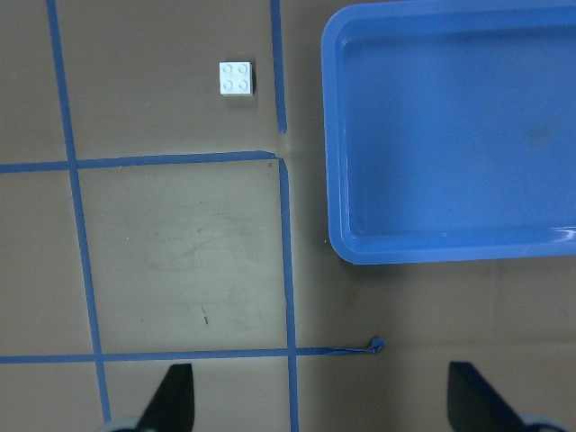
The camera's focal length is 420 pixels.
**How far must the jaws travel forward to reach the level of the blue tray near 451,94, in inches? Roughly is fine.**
12 in

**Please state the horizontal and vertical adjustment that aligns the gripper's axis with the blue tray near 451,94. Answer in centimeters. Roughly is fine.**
right: 16 cm, then up: 16 cm

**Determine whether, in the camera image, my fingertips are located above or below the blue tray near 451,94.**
below

